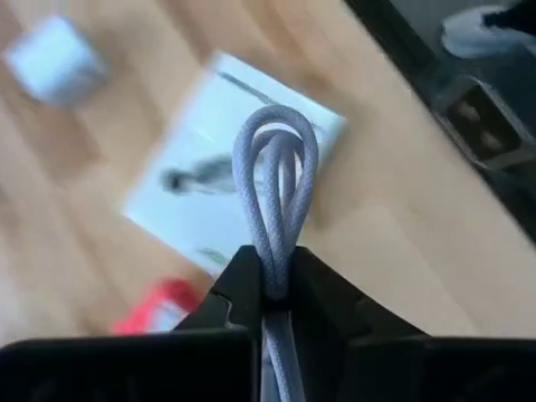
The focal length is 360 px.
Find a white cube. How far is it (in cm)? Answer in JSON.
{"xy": [57, 66], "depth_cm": 22.2}
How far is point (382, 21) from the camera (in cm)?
21.9
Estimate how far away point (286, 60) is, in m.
0.23
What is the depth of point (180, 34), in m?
0.24
